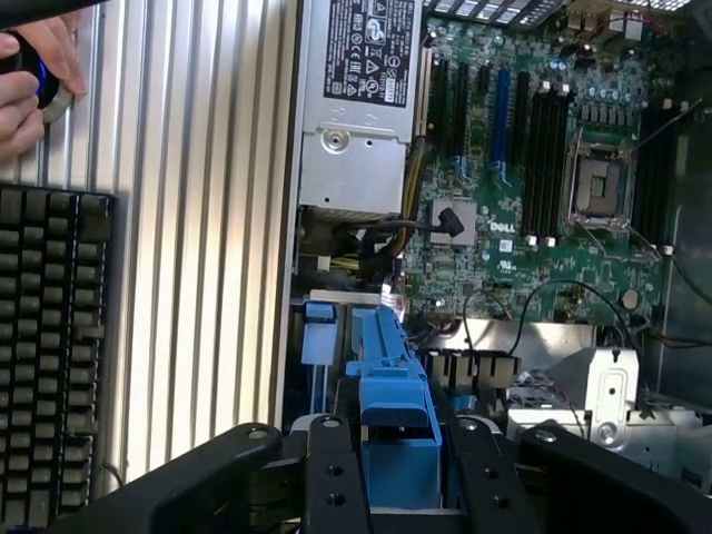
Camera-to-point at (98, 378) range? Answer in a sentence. Its depth is about 39.0 cm.
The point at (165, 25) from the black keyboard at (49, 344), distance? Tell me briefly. Estimated: 30.5 cm.
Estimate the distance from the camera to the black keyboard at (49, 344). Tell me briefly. Looks like 36.8 cm.
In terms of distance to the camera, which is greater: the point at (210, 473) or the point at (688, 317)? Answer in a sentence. I'd go with the point at (688, 317).
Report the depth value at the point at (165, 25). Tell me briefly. Roughly 40.2 cm.
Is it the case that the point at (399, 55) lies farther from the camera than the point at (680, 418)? No
